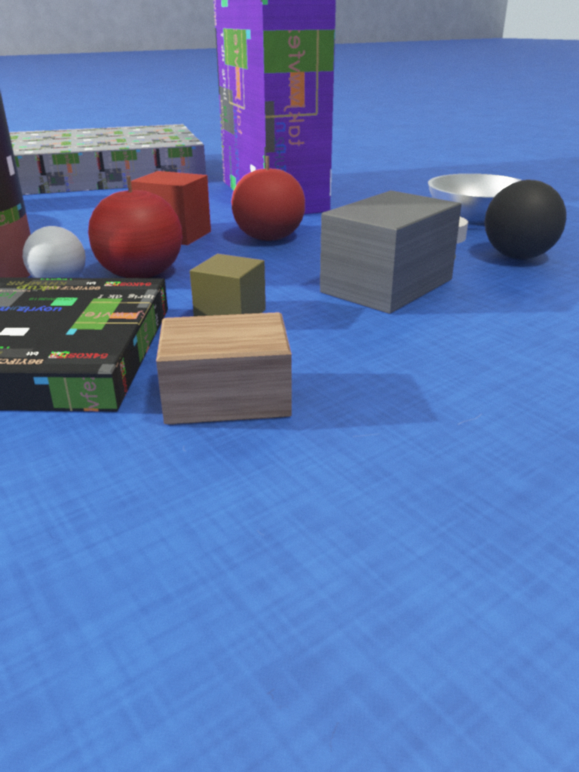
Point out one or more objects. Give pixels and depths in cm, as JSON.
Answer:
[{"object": "cube", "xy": [228, 286], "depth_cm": 36.6}, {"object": "ball", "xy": [525, 219], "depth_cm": 44.7}]

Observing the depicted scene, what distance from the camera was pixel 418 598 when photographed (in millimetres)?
203

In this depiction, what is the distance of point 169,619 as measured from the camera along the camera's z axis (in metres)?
0.197

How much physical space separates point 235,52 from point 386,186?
0.677ft

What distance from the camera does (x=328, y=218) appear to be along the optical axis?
1.306 ft

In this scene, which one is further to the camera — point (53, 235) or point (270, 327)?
point (53, 235)

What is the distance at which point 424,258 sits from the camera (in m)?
0.406

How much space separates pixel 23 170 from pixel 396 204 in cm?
42.7

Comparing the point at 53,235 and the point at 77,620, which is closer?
the point at 77,620

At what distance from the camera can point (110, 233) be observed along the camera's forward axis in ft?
1.359

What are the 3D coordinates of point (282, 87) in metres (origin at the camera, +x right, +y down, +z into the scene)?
(-0.006, -0.249, 0.534)

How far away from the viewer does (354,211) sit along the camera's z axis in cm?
40.2

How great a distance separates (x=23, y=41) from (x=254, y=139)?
3.182 m

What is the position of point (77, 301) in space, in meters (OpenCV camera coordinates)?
(-0.119, -0.047, 0.360)

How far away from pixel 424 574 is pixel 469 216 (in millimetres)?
411

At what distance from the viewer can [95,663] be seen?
18.3cm

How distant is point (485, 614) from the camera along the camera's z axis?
197 millimetres

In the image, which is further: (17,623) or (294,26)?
(294,26)
